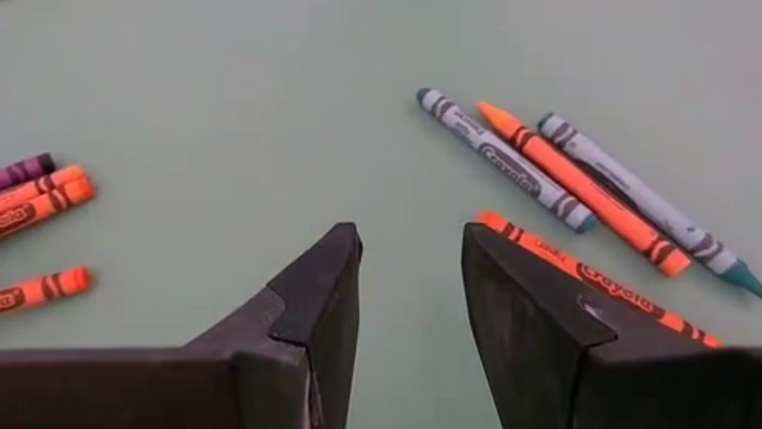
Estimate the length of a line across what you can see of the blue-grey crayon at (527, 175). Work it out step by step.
Real size ~ 8.4 cm
Endpoints: (421, 90), (591, 227)
Size in the image = sqrt((591 - 421)**2 + (227 - 90)**2) = 218 px
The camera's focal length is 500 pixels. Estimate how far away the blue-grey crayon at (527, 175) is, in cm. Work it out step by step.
Depth = focal length * real size / size in the image = 500 * 8.4 / 218 = 19.3 cm
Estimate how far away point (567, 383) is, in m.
0.062
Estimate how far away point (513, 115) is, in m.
0.209
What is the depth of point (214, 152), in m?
0.212
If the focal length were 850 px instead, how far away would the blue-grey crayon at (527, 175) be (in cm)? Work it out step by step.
Depth = focal length * real size / size in the image = 850 * 8.4 / 218 = 32.8 cm
